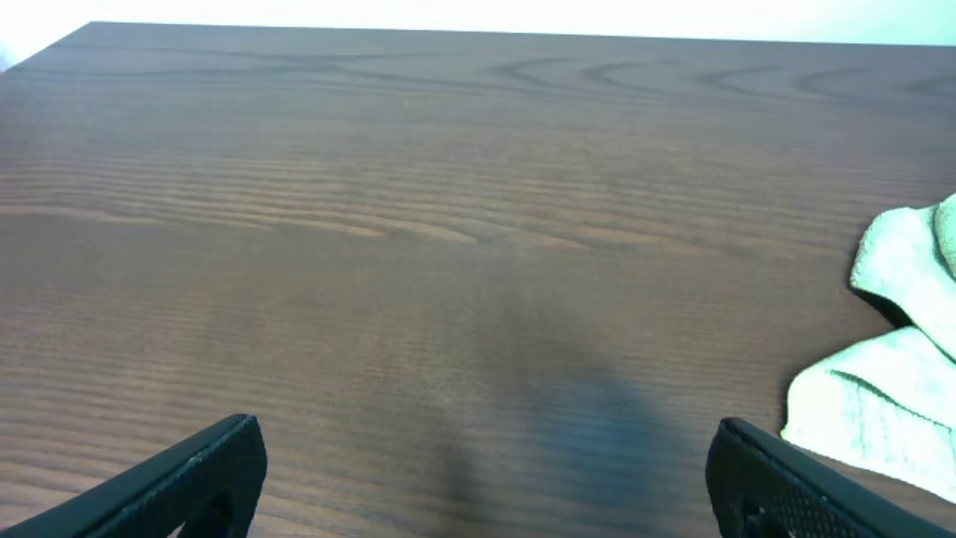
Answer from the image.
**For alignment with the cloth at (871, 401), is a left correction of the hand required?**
No

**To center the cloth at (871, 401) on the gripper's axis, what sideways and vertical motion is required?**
Right by 19.4 cm, down by 9.1 cm

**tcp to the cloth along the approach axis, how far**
11.5 cm

